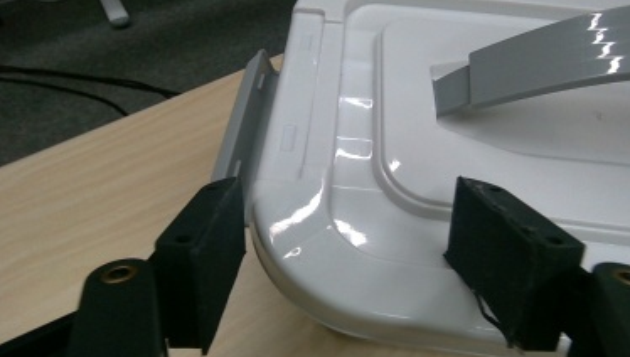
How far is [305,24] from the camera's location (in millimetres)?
171

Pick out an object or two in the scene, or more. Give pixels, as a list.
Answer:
- grey side latch [248,120]

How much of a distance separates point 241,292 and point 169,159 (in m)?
0.120

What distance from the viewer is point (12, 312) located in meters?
0.211

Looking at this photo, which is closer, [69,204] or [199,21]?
[69,204]

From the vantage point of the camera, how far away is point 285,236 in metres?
0.096

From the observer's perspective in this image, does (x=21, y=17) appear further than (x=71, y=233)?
Yes

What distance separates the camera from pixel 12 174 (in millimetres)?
264

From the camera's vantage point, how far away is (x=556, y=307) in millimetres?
67

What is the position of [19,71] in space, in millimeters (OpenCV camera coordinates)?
(-984, -356, 1220)

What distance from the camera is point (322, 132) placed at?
0.126 m

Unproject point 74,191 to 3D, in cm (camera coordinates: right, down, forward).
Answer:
(-17.0, 0.9, 25.9)

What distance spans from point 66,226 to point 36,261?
27 millimetres

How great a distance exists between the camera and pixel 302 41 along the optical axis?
164 millimetres

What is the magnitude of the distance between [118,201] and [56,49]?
138.3 centimetres

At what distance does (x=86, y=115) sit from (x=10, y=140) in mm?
210

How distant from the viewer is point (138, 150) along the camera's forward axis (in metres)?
0.282

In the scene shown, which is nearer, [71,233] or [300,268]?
[300,268]
